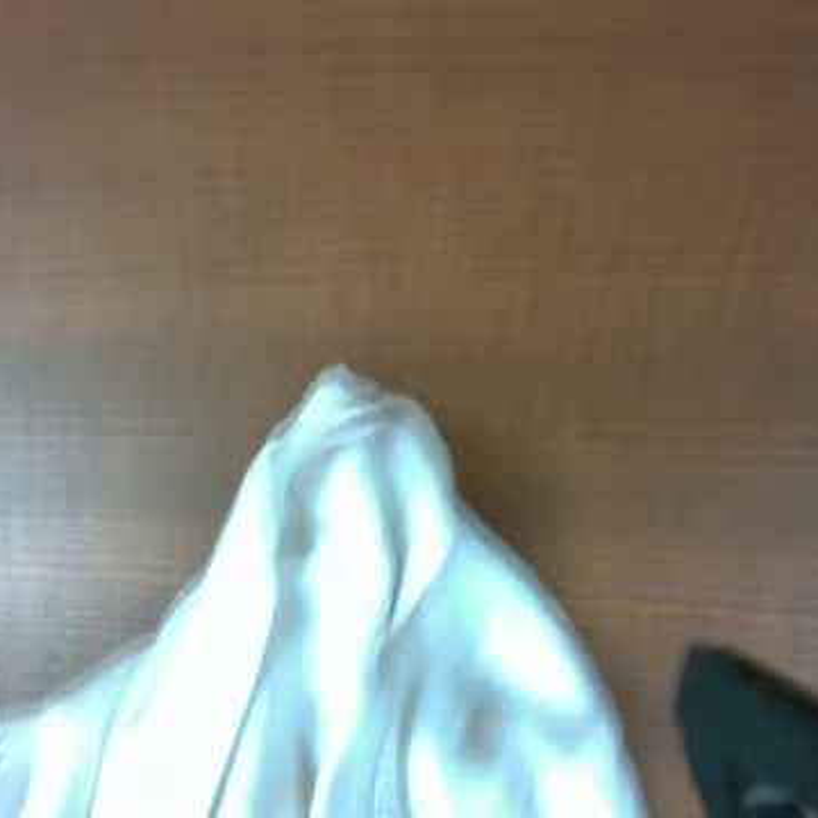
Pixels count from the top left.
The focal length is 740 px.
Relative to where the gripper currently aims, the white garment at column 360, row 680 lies 0.2 centimeters to the right and 4.1 centimeters down.
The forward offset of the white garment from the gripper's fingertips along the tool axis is 4.1 centimeters.
